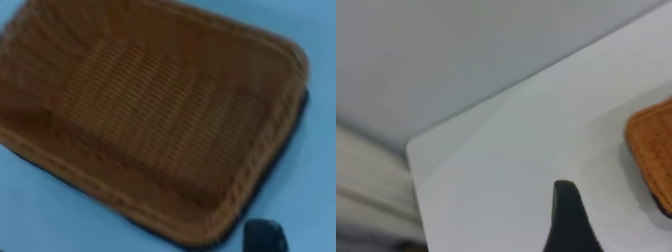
In this image, the depth of pixel (180, 143) is roughly 63 cm.
The brown basket at (142, 102) has a depth from the camera of 65 cm.
In this image, the depth of pixel (319, 245) is roughly 60 cm.
